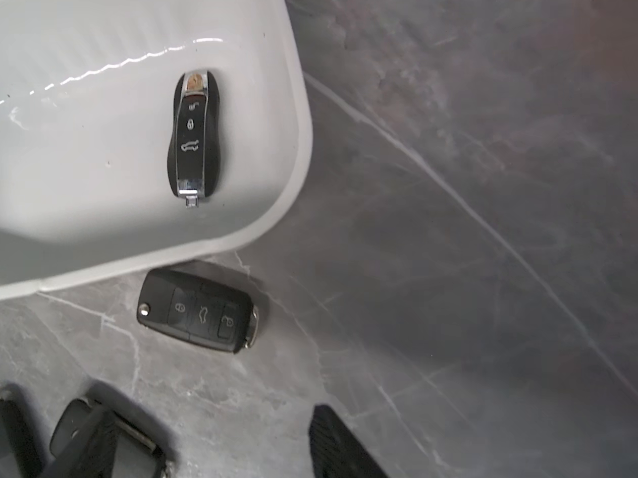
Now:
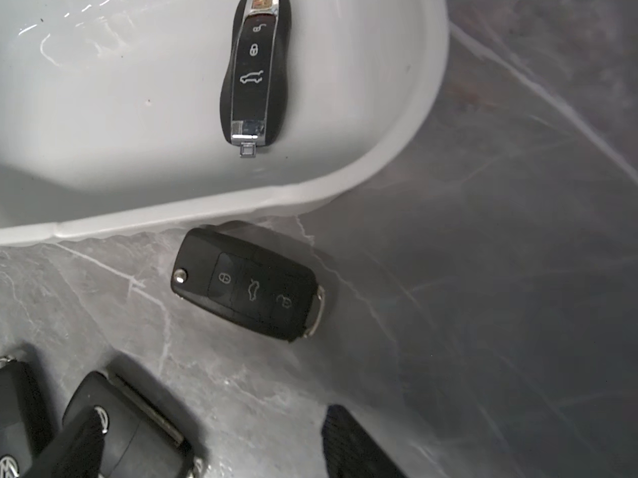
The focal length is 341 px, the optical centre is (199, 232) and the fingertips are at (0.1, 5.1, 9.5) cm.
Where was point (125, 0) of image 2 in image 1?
[83, 80]
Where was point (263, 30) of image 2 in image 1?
[196, 107]
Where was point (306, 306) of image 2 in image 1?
[245, 323]
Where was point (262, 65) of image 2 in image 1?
[197, 136]
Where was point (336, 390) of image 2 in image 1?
[275, 388]
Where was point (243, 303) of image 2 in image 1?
[196, 326]
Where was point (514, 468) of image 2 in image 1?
[404, 428]
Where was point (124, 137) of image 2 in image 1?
[90, 195]
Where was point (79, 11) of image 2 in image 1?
[42, 89]
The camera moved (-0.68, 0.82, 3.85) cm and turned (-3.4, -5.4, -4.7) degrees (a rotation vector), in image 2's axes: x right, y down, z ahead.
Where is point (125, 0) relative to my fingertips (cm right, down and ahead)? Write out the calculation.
Match in image 1: (83, 80)
Lens distortion: small, but non-square pixels can throw off triangulation
Estimated depth ≈ 20.4 cm
Right of the camera ≈ -4.5 cm
Down from the camera ≈ -13.0 cm
Offset = (right, down, depth) - fingertips = (-4.5, -13.0, 20.4) - (0.1, 5.1, 9.5) = (-4.6, -18.1, 10.9) cm
Between the fingers? no
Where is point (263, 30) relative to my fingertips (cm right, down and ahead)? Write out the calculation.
Match in image 1: (196, 107)
Lens distortion: small
Corrected for the turn = (196, 107) rotated by (3.4, 5.4, 4.7) degrees = (240, 84)
Parallax in y = 84 - 30 = 54 px
Pixels from centre = 84 - 232 = -148 px
Depth = (focal length × move down - pixels from centre × move ahead) / parallax = (341 × 0.82 - (-148) × 3.85) / 54 = (279.62 - (-569.8)) / 54 = 849.42 / 54 = 15.7 cm
Right of the camera ≈ 2.9 cm
Down from the camera ≈ -8.7 cm
Offset = (right, down, depth) - fingertips = (2.9, -8.7, 15.7) - (0.1, 5.1, 9.5) = (2.8, -13.8, 6.2) cm
Between the fingers? no
